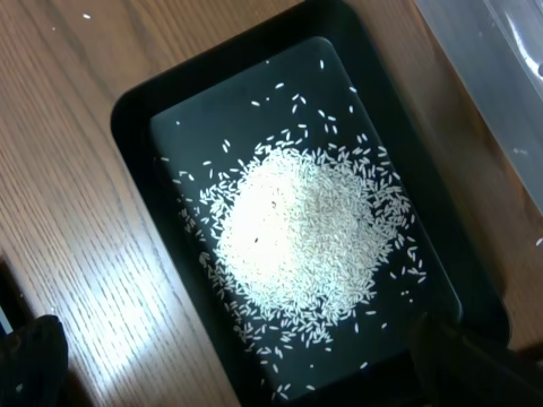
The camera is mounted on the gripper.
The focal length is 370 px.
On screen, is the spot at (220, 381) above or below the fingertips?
below
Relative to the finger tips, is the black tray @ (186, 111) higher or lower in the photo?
higher
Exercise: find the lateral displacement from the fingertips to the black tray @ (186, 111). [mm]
left 39
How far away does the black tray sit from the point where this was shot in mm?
287
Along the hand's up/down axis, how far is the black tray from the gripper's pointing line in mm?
up 11
